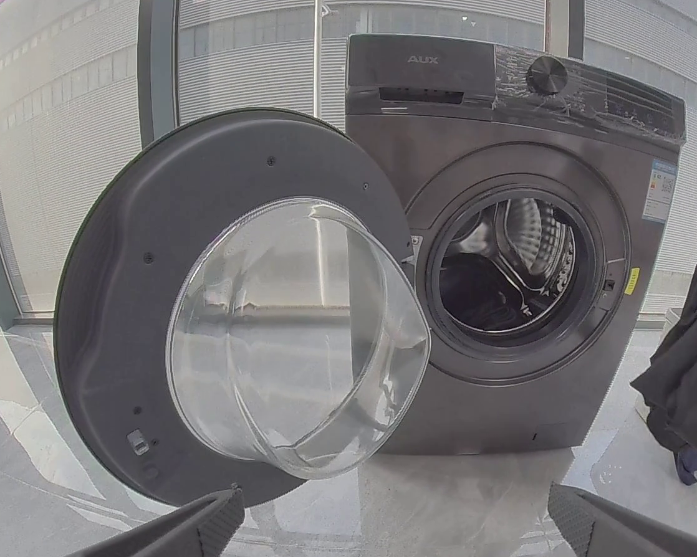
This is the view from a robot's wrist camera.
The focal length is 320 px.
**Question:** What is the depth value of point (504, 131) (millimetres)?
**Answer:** 437mm or so.

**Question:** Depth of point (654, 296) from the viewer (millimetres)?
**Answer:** Maybe 1268mm.

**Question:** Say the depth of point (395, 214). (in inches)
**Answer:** It's about 17.0in away.

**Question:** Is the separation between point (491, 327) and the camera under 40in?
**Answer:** yes

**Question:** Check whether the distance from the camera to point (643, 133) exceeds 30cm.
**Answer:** yes

